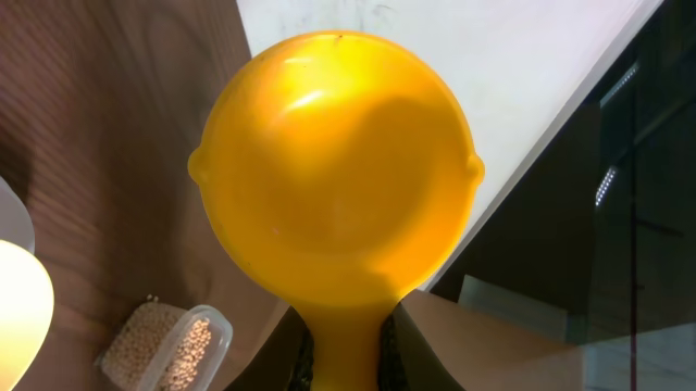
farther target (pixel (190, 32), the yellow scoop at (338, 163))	pixel (190, 32)
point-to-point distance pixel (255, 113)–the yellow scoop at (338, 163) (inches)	1
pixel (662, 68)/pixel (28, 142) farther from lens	pixel (662, 68)
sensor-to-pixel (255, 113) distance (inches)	3
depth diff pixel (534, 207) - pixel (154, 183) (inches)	27
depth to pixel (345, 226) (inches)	4
